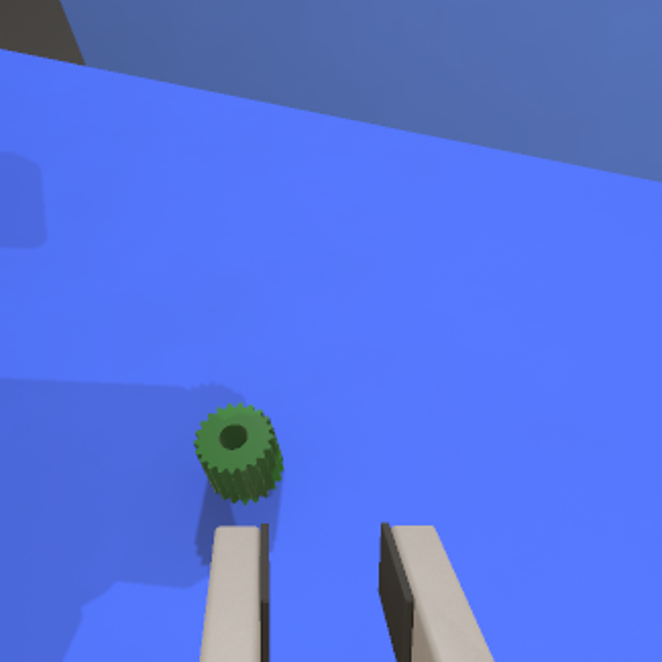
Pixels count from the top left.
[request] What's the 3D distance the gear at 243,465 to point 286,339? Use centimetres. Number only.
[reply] 7.5
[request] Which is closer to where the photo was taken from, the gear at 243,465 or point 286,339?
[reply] gear at 243,465
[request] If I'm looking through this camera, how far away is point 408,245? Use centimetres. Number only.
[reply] 32.9
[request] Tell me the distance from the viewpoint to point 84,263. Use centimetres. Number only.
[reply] 34.6
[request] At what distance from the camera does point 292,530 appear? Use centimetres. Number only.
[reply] 24.9
